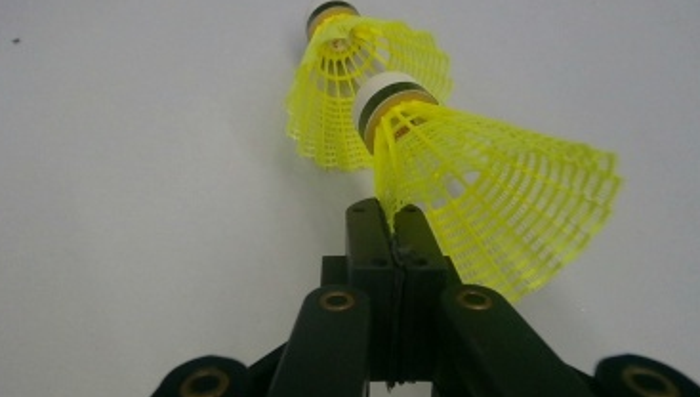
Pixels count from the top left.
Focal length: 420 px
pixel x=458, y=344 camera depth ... 6.5 centimeters
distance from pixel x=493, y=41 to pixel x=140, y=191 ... 19.0 centimeters
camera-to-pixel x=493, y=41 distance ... 22.4 centimeters
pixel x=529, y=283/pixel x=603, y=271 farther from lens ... pixel x=603, y=271
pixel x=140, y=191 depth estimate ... 16.3 centimeters
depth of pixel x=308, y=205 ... 17.0 centimeters
